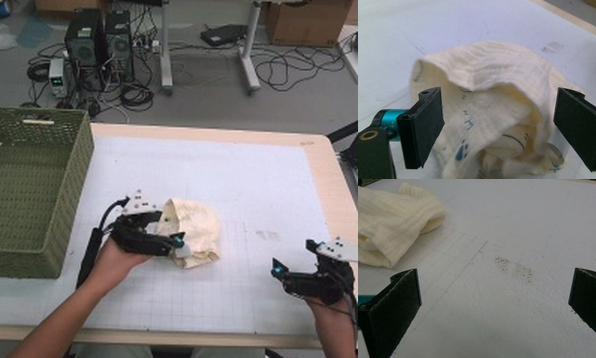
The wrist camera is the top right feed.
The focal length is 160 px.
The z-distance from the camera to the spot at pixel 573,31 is 333mm.
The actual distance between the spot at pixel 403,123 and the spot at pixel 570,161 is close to 162mm.
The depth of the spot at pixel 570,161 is 155mm.
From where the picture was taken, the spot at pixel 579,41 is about 312mm away.
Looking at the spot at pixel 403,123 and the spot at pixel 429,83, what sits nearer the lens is the spot at pixel 403,123.
